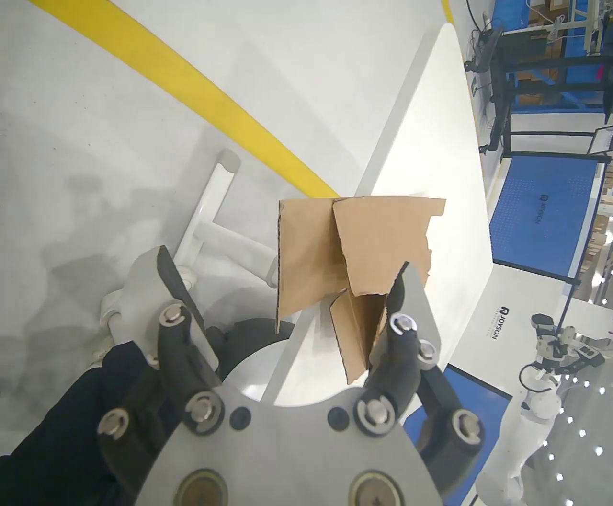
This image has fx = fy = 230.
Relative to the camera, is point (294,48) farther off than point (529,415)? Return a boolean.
true
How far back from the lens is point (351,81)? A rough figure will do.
around 0.93 m
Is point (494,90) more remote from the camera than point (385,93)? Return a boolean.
true
